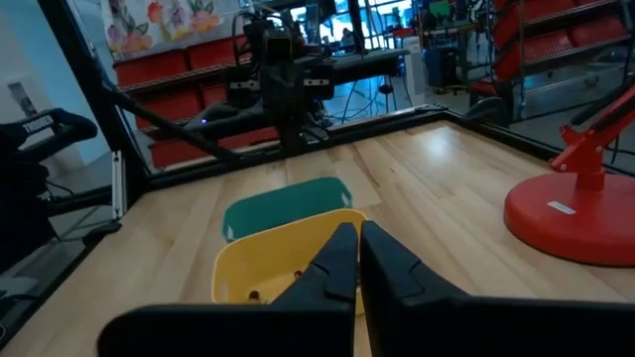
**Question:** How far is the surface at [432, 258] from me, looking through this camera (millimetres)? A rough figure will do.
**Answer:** around 340 millimetres

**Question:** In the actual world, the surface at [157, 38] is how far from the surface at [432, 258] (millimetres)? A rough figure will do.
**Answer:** around 2473 millimetres

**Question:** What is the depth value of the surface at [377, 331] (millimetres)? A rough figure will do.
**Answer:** around 77 millimetres

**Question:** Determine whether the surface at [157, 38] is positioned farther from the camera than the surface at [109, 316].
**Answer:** yes

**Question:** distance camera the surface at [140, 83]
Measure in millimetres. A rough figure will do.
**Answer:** around 2298 millimetres

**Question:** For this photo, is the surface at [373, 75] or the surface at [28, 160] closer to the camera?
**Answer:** the surface at [28, 160]

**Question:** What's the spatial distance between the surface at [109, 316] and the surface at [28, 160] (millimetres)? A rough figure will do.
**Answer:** around 575 millimetres

